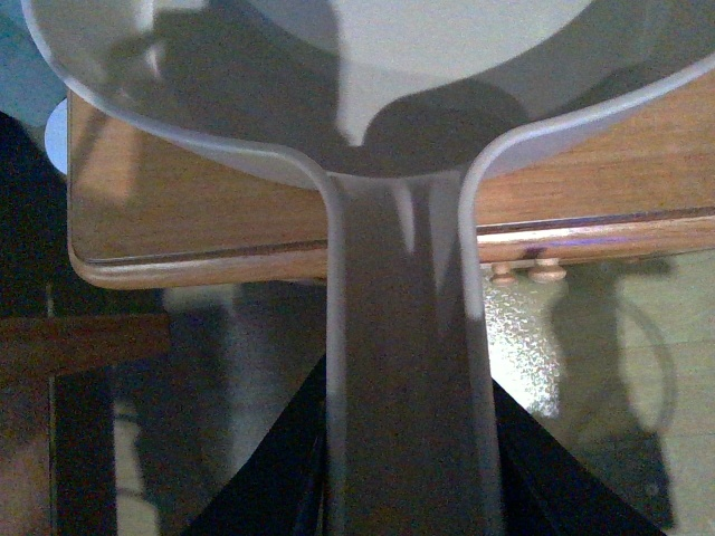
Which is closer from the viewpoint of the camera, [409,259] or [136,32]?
[409,259]

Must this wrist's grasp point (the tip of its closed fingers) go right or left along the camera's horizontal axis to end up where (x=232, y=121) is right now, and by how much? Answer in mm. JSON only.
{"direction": "left", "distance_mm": 55}

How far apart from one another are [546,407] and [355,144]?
1.917ft

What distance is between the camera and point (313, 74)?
171 mm

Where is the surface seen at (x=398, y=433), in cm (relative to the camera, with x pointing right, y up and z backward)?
(0.8, -3.0, -8.3)

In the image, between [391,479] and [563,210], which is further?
[563,210]

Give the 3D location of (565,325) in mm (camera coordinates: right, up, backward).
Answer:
(297, -73, -631)

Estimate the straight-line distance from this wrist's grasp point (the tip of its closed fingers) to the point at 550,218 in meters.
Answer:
0.089

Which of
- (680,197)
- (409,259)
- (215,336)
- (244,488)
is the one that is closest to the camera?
(244,488)

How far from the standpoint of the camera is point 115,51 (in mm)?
150

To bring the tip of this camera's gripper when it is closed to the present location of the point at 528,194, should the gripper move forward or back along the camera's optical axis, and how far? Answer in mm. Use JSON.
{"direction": "forward", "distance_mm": 55}

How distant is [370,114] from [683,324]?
0.650m

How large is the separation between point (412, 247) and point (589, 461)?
26.03 inches

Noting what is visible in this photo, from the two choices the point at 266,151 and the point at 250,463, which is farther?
the point at 266,151

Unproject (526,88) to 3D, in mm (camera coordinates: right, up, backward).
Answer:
(61, 67, -160)

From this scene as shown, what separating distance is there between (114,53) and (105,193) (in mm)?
52

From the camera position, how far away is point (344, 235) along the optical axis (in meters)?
0.085

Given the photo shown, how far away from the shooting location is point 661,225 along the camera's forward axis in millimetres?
154

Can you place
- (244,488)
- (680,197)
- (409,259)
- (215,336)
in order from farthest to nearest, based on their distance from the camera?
(215,336) > (680,197) > (409,259) > (244,488)

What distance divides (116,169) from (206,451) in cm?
60.3

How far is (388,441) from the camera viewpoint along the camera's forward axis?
82mm

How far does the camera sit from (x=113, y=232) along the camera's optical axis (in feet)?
0.560

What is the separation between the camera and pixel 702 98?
154 mm

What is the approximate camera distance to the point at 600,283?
24.85 inches

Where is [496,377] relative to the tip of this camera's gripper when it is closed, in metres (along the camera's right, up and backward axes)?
(0.191, -0.127, -0.535)

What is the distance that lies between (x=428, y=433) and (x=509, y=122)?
4.73 inches

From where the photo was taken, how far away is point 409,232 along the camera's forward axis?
0.095 metres
